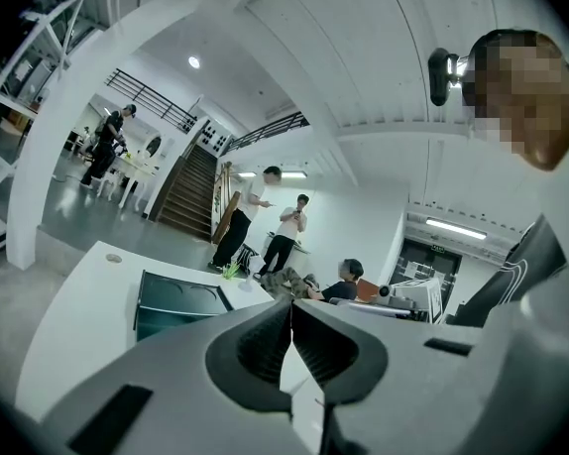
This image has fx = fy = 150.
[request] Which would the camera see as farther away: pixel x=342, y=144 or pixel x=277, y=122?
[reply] pixel x=277, y=122
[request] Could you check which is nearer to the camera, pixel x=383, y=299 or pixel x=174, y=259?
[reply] pixel x=383, y=299
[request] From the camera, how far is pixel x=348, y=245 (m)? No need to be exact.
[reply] around 2.5 metres
